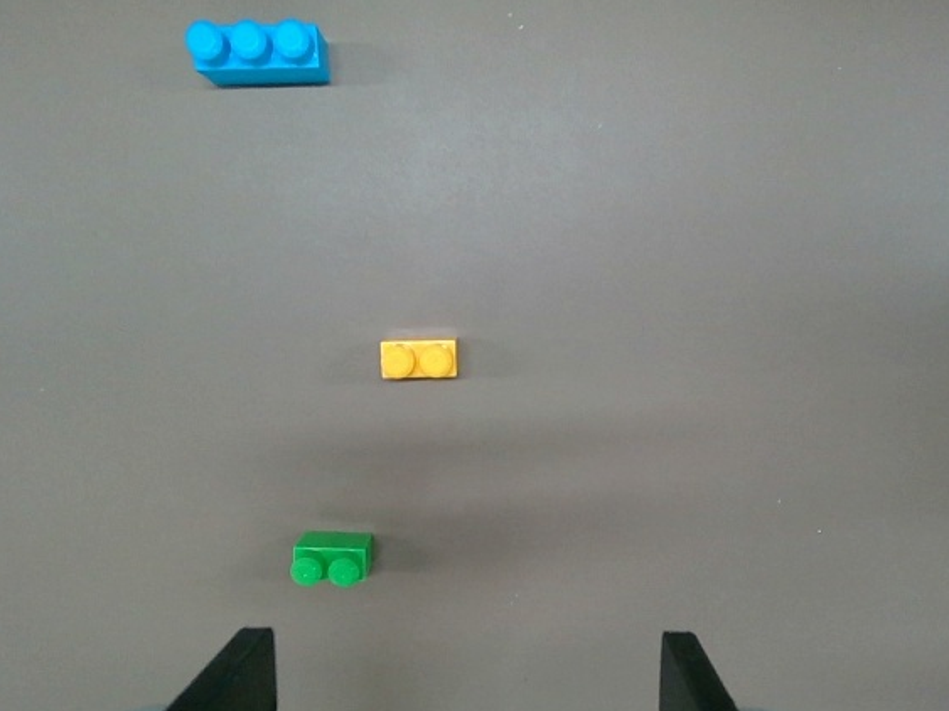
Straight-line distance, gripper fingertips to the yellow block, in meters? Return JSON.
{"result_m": 0.392}
